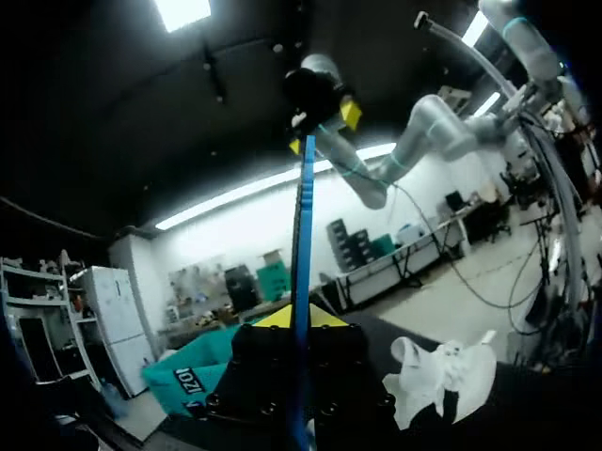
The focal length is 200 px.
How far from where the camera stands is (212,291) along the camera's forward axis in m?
3.00

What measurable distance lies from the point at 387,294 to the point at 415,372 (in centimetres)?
344.4

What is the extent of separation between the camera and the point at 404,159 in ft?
1.82

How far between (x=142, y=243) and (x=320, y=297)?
11.088 ft

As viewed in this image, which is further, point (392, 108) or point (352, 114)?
point (392, 108)

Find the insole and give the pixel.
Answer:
(301, 226)

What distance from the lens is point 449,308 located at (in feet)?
5.27

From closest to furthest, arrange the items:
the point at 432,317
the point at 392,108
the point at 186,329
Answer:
the point at 432,317, the point at 186,329, the point at 392,108

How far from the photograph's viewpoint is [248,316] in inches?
99.44

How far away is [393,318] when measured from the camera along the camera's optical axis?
2.14 m

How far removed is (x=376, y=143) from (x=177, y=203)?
3.86 metres

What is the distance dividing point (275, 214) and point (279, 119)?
5.183 feet

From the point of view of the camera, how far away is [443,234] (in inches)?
126.87

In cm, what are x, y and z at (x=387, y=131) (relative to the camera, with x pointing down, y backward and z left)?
(-204.9, -345.6, -175.4)

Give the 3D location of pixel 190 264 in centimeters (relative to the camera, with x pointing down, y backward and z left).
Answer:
(60.5, -310.8, 197.9)

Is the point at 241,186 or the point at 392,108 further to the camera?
the point at 392,108

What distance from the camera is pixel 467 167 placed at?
3186 millimetres

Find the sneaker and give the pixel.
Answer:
(442, 377)

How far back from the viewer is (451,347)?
0.18 metres
